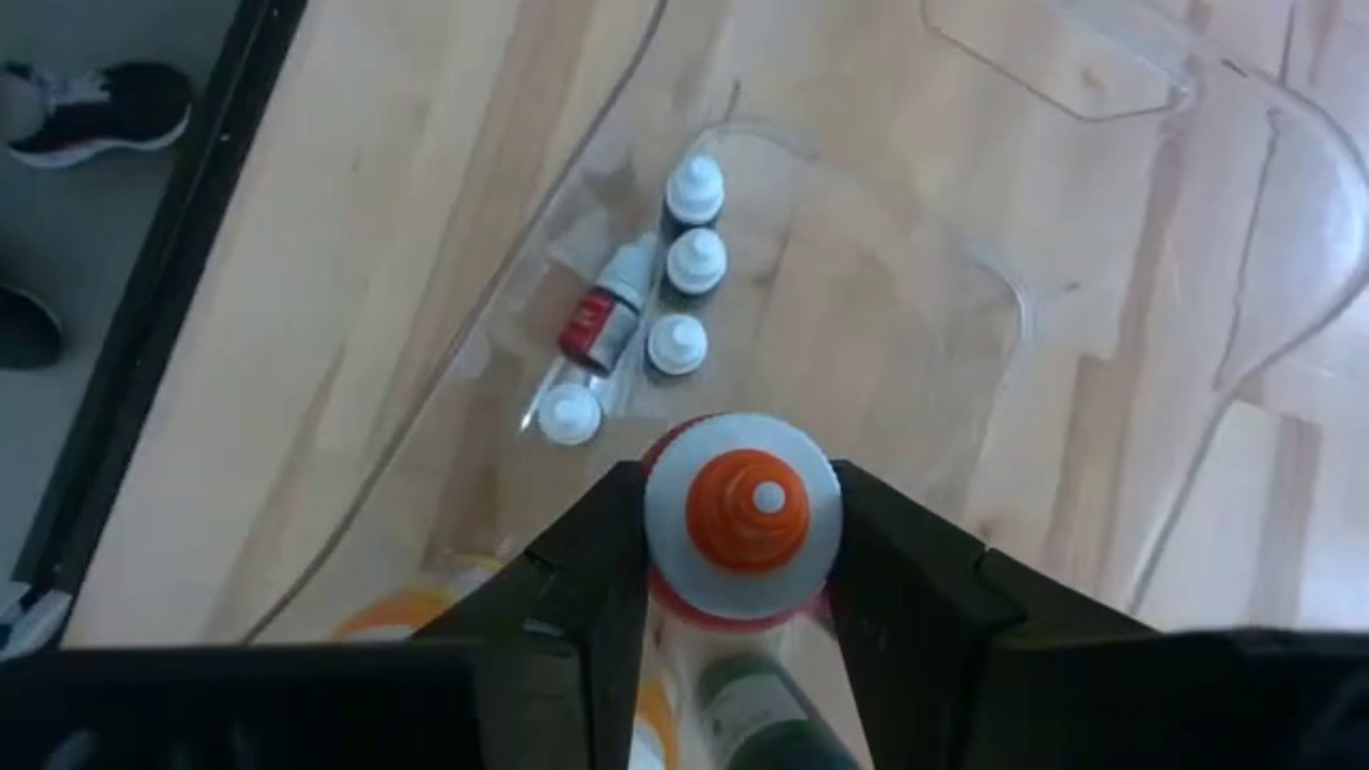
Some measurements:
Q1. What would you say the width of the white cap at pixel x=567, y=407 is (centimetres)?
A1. 1.8 cm

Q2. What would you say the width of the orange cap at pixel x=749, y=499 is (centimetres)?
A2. 1.5 cm

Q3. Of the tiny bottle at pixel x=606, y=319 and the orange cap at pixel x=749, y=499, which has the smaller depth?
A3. The orange cap

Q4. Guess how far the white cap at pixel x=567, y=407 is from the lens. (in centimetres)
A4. 19.7 cm

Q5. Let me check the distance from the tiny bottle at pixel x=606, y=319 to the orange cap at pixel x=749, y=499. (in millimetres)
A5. 142 mm

